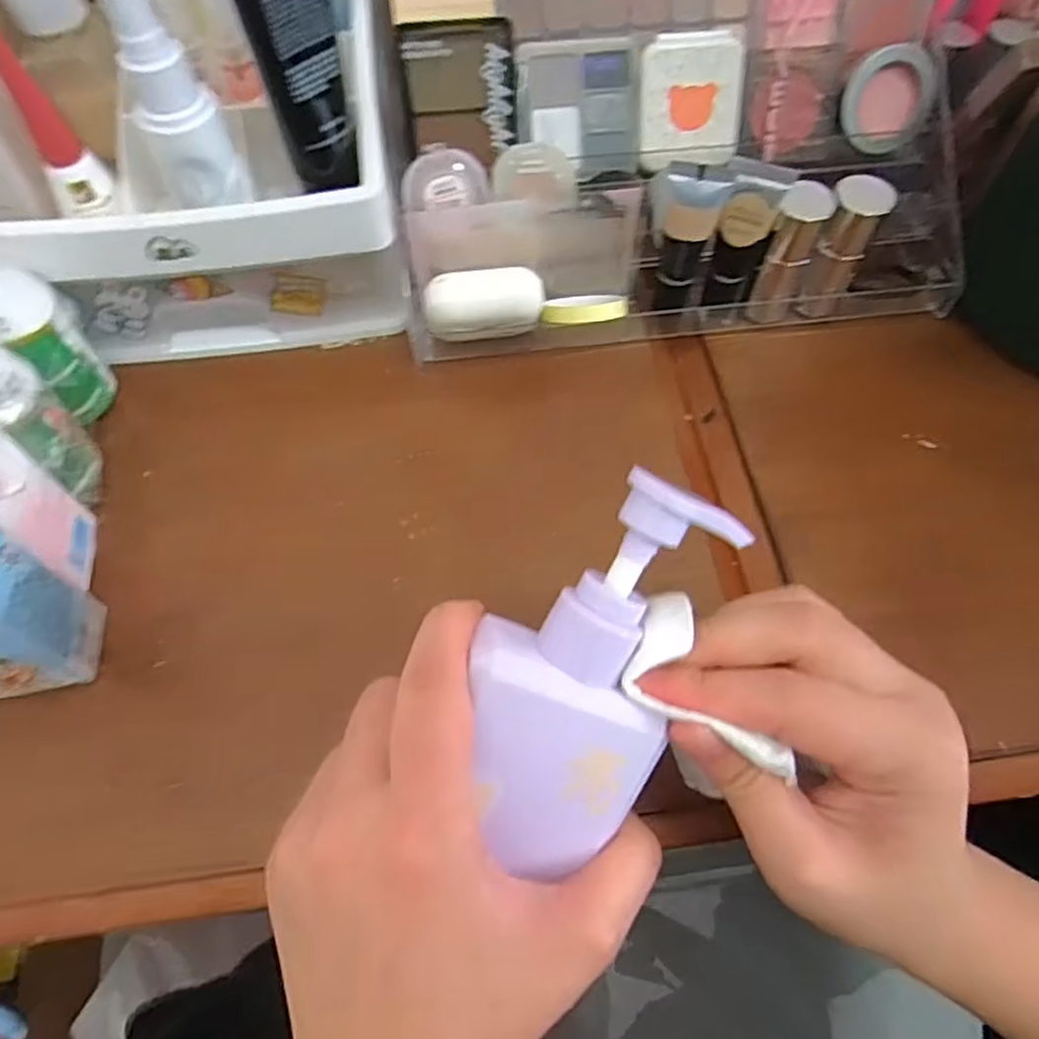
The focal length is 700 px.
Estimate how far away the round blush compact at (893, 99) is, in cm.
35.9
